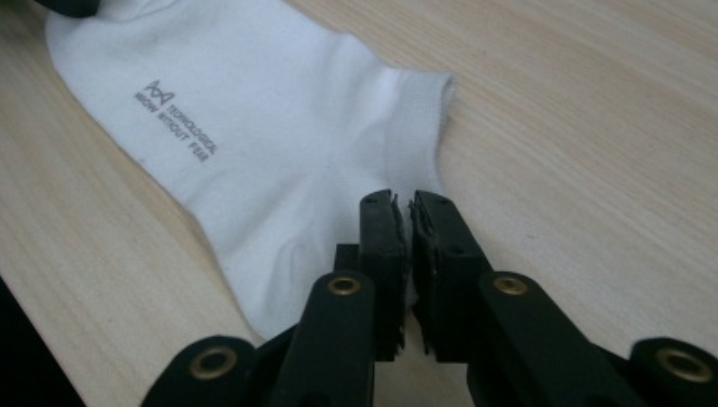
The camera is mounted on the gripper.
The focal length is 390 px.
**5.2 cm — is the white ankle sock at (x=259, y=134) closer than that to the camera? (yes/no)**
no

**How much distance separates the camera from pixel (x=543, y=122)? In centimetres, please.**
Estimated at 12.8 cm.

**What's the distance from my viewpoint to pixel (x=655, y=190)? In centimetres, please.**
I'd say 11.6 cm.

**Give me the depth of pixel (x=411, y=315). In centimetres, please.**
Close to 9.0 cm.

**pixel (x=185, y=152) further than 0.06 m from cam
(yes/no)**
yes

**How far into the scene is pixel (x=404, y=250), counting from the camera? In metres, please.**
Roughly 0.082 m from the viewpoint.

